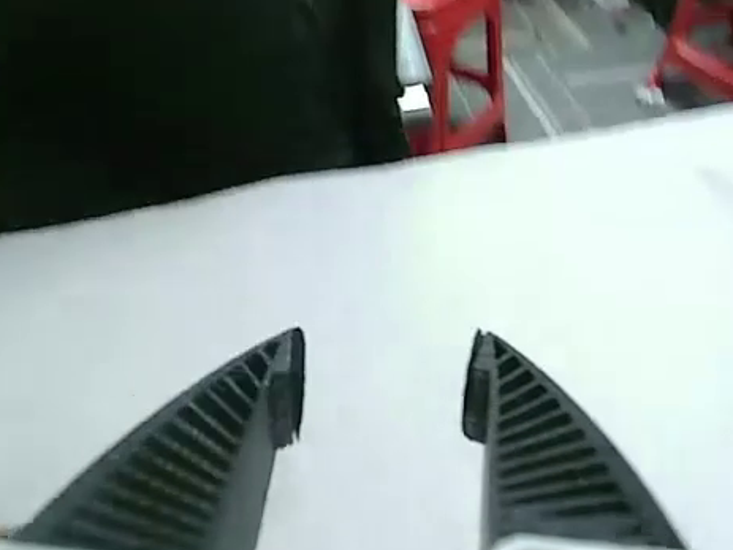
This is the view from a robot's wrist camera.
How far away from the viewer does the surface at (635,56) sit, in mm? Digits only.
1733
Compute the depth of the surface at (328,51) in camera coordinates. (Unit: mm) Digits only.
572
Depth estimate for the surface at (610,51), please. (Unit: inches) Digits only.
68.9
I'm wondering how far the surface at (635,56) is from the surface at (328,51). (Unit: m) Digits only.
1.384
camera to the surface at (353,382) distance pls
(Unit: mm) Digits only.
330
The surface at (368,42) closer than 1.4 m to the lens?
Yes.
